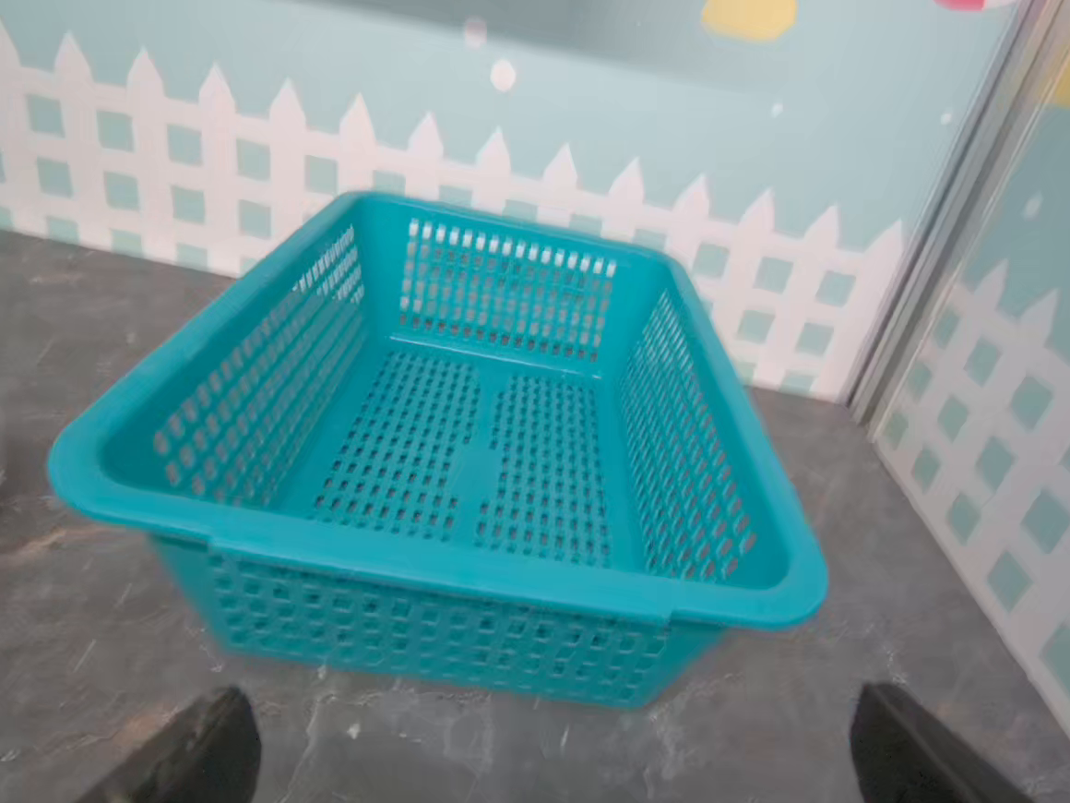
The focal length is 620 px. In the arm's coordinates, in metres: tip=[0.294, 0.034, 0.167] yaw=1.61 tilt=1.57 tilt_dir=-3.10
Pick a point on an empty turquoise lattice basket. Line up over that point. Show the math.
Empty turquoise lattice basket: pixel (431, 558)
Going straight down, the gripper lands: below the image
Error right in the image ≈ -0.027 m
Error up in the image ≈ 0.085 m
Image right, in the arm's axes = (cos(yaw), sin(yaw)) = (cos(1.61), sin(1.61)) = (-0.039, 0.999)
Image up, in the arm's axes = (-sin(yaw), cos(yaw)) = (-0.999, -0.039)
Move = error right × image right + error up × image up = -0.027 × (-0.039, 0.999) + 0.085 × (-0.999, -0.039) = (-0.084, -0.030) m
Goal = tip + move = (0.294, 0.034) + (-0.084, -0.030) = (0.210, 0.004) m
Distance to move = √((-0.084)² + (-0.030)²) = 0.089 m
Already lined up (within 0.02 m)? 0.089 ≥ 0.02, so no
